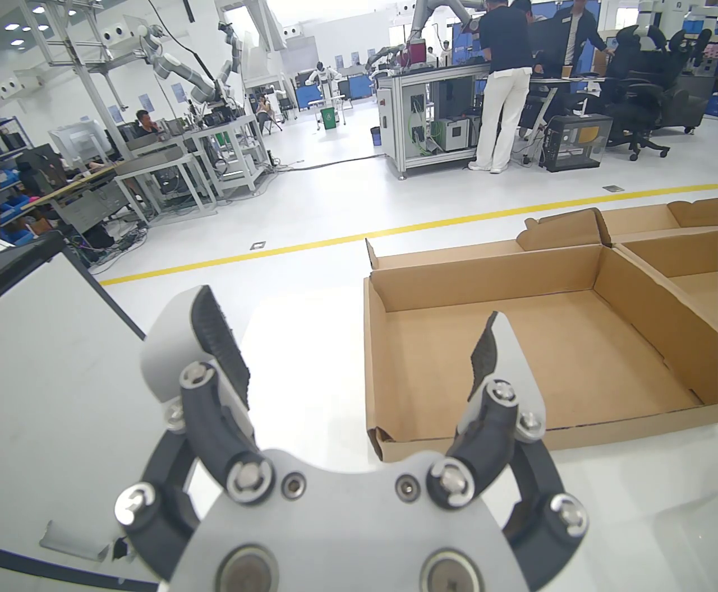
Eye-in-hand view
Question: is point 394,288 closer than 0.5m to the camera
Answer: Yes.

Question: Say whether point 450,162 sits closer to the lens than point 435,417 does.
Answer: No.

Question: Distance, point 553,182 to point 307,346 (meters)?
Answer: It comes to 2.87m.

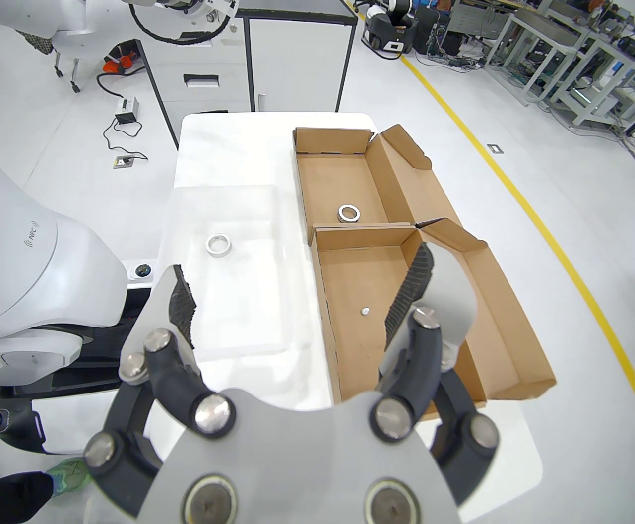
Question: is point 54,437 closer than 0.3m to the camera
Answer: No.

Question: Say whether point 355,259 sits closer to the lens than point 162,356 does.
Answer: No.

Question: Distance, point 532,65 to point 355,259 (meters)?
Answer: It comes to 4.62m.

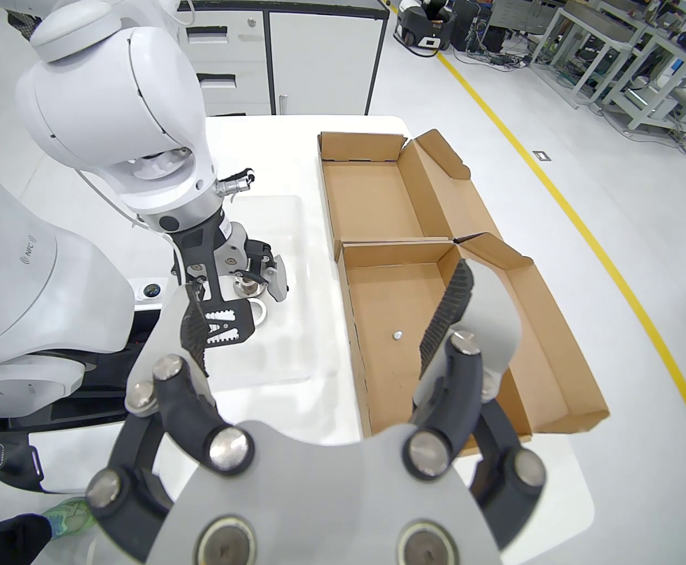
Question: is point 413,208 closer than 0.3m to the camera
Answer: No.

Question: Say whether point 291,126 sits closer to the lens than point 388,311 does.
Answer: No.

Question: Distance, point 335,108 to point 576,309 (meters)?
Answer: It comes to 1.59m.

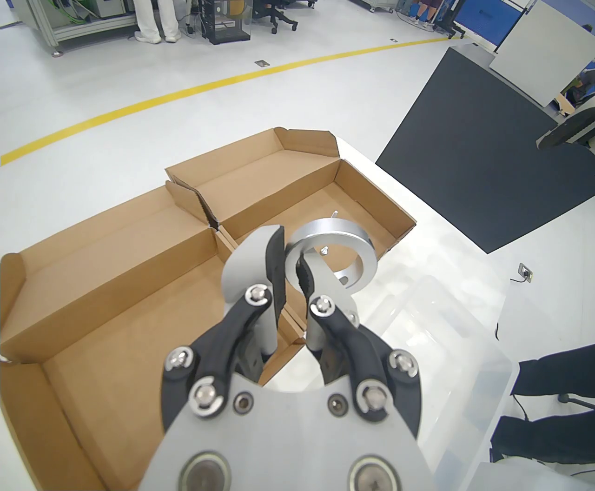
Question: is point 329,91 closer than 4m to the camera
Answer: Yes.

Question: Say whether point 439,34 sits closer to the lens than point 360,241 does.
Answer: No.

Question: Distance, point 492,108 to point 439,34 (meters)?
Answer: It comes to 6.36m.

